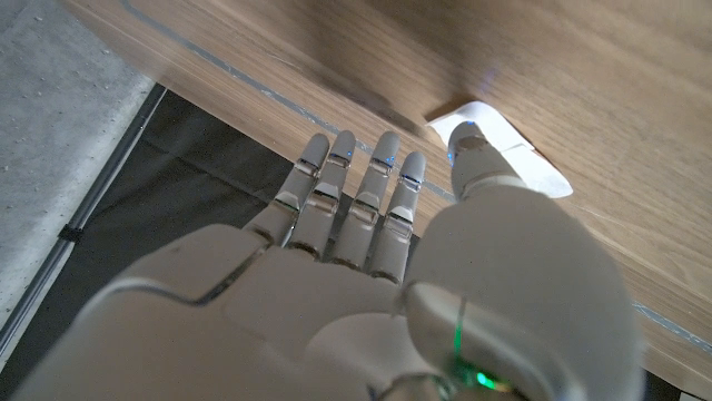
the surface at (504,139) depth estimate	14.2 cm.
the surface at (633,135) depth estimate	10.5 cm.
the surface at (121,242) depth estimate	49.8 cm.
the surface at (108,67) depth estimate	45.6 cm.
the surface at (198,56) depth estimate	26.8 cm.
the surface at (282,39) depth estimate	17.0 cm.
